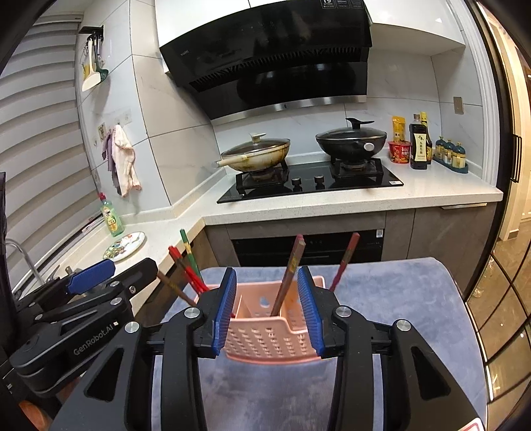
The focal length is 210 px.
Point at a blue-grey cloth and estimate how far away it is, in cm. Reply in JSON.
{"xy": [248, 397], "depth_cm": 24.3}
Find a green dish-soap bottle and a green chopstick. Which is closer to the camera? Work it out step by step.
Green dish-soap bottle: at (113, 222), depth ≈ 78.0 cm
Green chopstick: at (183, 234), depth ≈ 29.4 cm
Depths: 29.4 < 78.0
Answer: green chopstick
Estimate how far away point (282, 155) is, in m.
0.848
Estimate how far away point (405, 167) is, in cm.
81.9
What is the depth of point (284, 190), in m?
0.813
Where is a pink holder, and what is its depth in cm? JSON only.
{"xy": [262, 338], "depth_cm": 25.3}
